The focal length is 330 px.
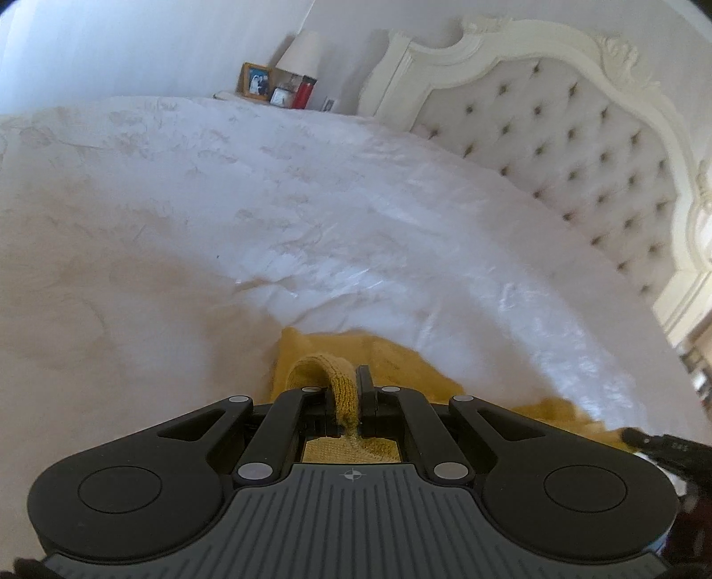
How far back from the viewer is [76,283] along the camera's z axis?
183mm

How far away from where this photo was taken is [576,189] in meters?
0.96

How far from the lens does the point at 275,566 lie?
0.04m

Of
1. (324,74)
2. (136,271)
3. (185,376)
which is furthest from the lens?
(324,74)

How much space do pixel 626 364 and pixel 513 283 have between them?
0.35 m

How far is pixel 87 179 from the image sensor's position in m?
0.26

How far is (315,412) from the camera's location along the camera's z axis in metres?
0.10

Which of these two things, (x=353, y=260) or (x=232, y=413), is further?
(x=353, y=260)

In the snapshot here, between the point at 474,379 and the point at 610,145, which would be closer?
the point at 474,379

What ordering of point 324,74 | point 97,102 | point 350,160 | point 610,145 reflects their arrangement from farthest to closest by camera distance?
1. point 324,74
2. point 610,145
3. point 350,160
4. point 97,102

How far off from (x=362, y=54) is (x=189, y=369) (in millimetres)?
1486

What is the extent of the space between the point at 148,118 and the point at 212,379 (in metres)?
0.47

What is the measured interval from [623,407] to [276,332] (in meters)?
0.58

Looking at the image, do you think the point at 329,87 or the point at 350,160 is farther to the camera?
the point at 329,87

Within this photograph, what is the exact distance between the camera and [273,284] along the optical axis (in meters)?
0.28

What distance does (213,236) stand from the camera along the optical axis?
11.43 inches

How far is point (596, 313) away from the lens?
25.38 inches

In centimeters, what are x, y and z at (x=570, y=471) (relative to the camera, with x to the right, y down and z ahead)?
(4.7, 3.6, 5.4)

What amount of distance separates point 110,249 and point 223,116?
0.44 meters

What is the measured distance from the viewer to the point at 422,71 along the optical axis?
106.4 centimetres

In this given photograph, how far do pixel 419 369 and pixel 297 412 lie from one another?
0.19 meters

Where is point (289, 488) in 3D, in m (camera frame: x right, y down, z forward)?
(-0.012, 0.035, 0.057)

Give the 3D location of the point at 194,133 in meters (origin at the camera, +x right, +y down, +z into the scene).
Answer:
(-0.244, -0.270, 0.432)
